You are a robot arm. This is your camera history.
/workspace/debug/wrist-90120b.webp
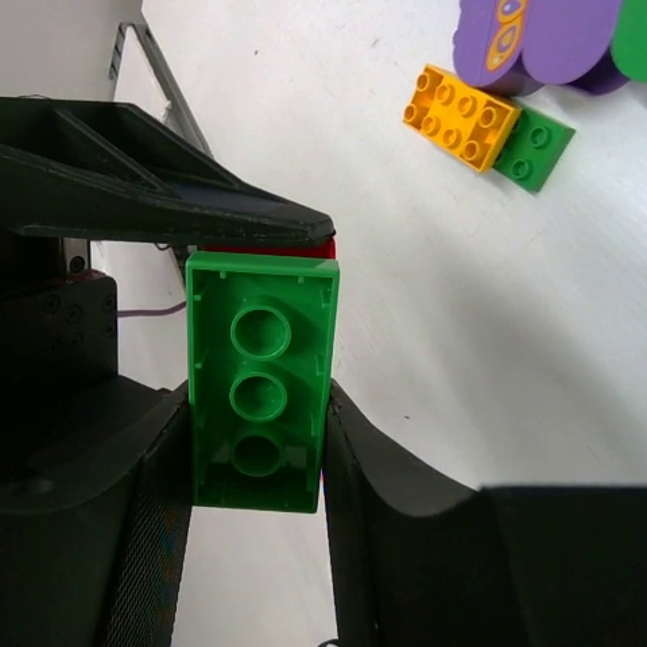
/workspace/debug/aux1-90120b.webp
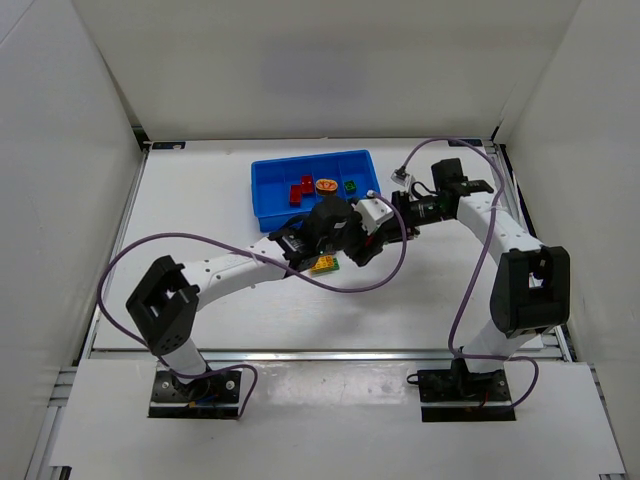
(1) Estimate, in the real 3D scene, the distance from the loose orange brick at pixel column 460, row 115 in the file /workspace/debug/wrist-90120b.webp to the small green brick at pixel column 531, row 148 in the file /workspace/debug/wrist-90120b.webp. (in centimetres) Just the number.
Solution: 3.8
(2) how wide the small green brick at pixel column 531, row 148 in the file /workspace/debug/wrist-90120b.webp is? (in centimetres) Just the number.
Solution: 2.6
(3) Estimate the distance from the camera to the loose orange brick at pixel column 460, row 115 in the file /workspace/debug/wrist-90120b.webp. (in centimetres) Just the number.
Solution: 25.7
